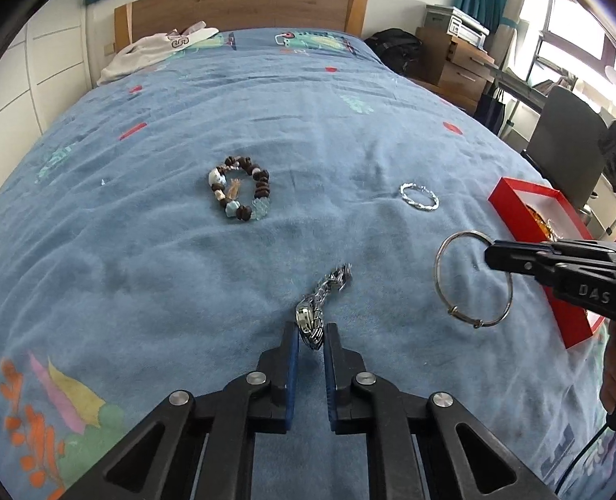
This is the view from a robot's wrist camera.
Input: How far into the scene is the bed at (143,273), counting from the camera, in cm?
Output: 13.6 centimetres
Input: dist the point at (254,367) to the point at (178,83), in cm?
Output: 60.3 centimetres
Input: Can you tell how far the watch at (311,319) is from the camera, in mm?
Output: 122 millimetres
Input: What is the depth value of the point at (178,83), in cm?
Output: 42.0 centimetres
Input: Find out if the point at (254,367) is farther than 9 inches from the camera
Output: nope
